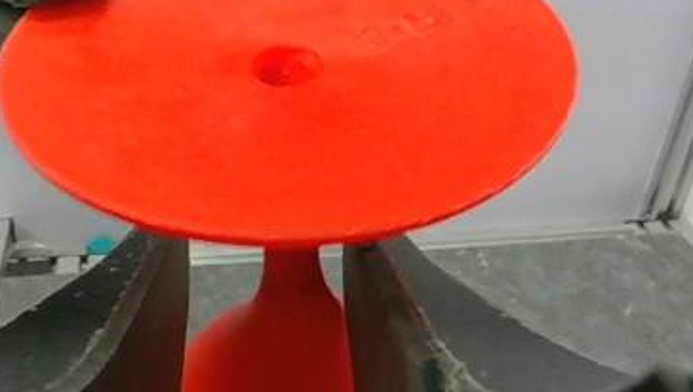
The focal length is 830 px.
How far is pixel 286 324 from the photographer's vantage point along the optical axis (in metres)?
0.129

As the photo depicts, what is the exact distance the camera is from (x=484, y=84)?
4.00 inches

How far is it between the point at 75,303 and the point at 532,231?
83.9 cm

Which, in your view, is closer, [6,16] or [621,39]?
[6,16]

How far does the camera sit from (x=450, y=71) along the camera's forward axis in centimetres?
10.4

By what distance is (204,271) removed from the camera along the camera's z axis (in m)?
0.786

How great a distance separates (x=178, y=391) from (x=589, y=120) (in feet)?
2.743

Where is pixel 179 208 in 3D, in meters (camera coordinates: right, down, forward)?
(-0.018, 0.001, 0.086)

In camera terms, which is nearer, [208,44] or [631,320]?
[208,44]

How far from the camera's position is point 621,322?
794mm

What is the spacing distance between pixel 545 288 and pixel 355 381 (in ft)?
2.368

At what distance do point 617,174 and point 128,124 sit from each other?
921 millimetres

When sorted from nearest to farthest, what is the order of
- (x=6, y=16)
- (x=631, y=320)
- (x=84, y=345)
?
(x=84, y=345)
(x=6, y=16)
(x=631, y=320)

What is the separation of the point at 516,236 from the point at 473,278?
94mm

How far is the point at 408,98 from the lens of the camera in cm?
9.9

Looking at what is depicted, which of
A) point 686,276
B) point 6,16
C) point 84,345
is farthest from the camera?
point 686,276

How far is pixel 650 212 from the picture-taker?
982 mm

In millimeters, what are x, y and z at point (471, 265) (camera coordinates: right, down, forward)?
(121, 67, 839)

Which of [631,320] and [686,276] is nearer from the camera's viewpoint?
[631,320]

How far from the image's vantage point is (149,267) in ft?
0.347

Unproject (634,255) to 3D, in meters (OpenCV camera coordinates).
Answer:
(0.293, 0.059, 0.882)

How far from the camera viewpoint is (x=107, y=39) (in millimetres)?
107
